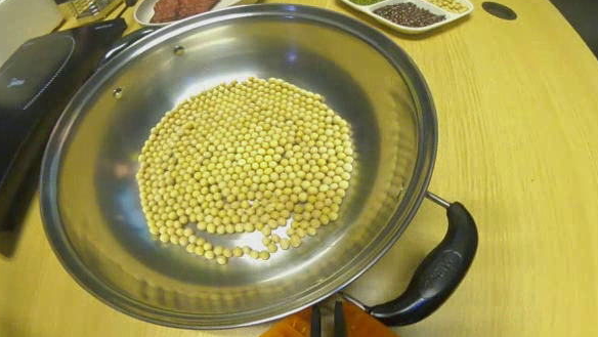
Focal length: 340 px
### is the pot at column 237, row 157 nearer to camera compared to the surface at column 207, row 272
no

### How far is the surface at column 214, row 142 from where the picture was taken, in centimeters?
The camera is 24.3 centimeters from the surface at column 214, row 142.

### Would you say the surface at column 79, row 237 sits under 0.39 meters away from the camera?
yes

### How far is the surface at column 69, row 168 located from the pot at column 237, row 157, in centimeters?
The distance is about 13.2 centimeters.

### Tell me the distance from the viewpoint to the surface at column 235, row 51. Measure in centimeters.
Depth: 26.6 centimeters.

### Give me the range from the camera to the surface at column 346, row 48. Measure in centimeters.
Depth: 23.2 centimeters.

